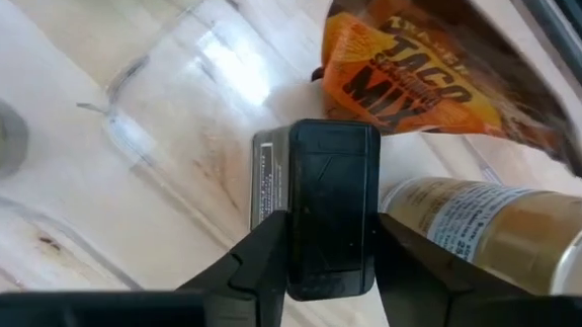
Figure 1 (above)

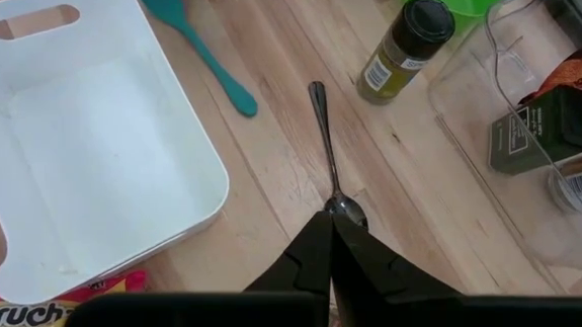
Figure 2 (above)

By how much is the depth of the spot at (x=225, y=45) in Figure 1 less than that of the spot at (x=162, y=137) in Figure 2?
11.8cm.

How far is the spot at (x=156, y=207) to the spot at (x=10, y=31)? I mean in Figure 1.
10.9cm.

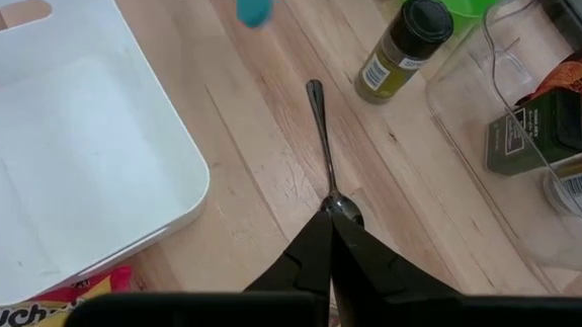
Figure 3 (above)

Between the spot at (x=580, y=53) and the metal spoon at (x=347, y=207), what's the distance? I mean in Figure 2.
26.0cm.

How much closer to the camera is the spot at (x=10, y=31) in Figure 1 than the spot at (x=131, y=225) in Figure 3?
10.5cm.

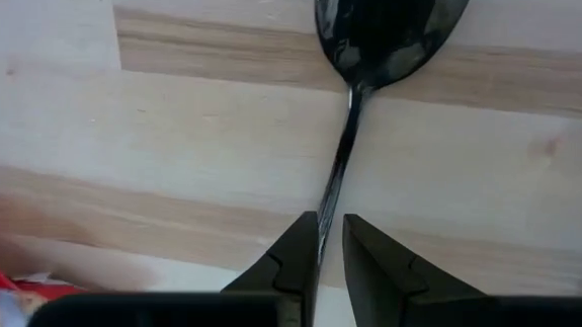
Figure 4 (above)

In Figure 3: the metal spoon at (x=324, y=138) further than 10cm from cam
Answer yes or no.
Yes.

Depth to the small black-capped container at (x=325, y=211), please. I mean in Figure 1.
10.2cm.

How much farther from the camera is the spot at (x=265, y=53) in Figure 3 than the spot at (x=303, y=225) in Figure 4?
24.8cm.

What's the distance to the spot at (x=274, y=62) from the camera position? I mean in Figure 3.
33.8cm.

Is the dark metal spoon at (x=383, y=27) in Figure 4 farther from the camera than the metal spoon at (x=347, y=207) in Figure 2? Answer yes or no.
No.

